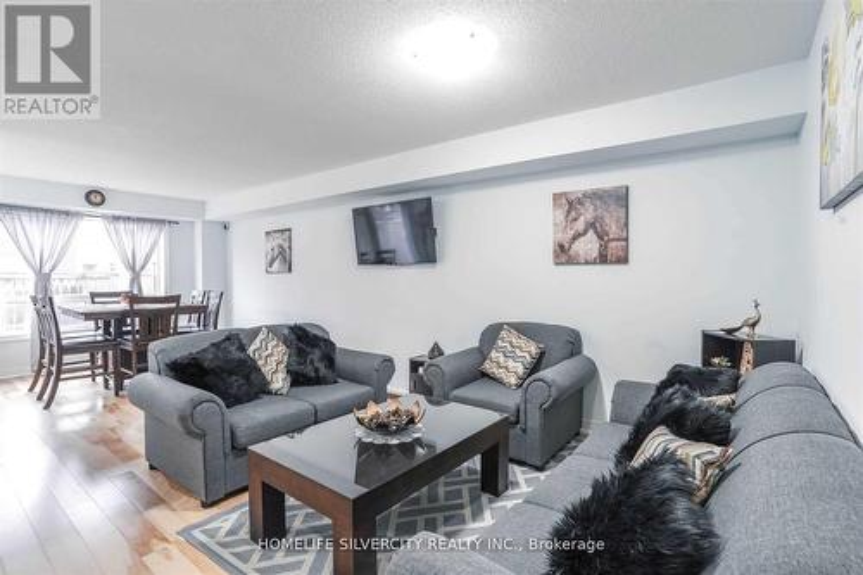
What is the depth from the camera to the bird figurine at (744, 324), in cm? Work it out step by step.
Edge pixels: (721, 331), (758, 299)
Physical size across the view ≈ 28.2 cm
Size in pixels = √((758 - 721)² + (331 - 299)²) = 49 px
Focal length ≈ 430 px
Depth = focal length · physical size / size in pixels = 430 · 28.2 / 49 = 247.5 cm
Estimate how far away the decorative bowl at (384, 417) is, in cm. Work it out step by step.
Edge pixels: (354, 419), (425, 409)
Physical size across the view ≈ 34.7 cm
Size in pixels = √((425 - 354)² + (419 - 409)²) = 72 px
Depth = focal length · physical size / size in pixels = 430 · 34.7 / 72 = 207.2 cm
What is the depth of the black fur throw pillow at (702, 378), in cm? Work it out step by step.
Edge pixels: (661, 380), (738, 385)
Physical size across the view ≈ 36.3 cm
Size in pixels = √((738 - 661)² + (385 - 380)²) = 77 px
Depth = focal length · physical size / size in pixels = 430 · 36.3 / 77 = 202.7 cm
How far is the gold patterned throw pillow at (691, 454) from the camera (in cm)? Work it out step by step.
Edge pixels: (645, 439), (719, 477)
Physical size across the view ≈ 23.3 cm
Size in pixels = √((719 - 645)² + (477 - 439)²) = 83 px
Depth = focal length · physical size / size in pixels = 430 · 23.3 / 83 = 120.7 cm
